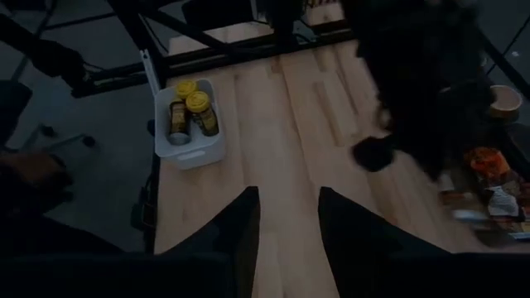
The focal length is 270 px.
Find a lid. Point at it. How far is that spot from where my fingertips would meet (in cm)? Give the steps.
Where the fingertips would meet: pixel (293, 197), depth ≈ 10.9 cm
Lid: pixel (197, 100), depth ≈ 56.9 cm
Forward = object depth - fingertip depth = 56.9 - 10.9 = 46.0 cm
Right of the fingertips ≈ -15.7 cm
Down from the fingertips ≈ -12.5 cm
Total distance = √(forward² + right² + down²) = √(46.0² + (-15.7)² + (-12.5)²) = 50.2 cm
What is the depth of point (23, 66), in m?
2.42
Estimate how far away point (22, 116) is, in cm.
206.8
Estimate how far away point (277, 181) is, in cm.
57.4
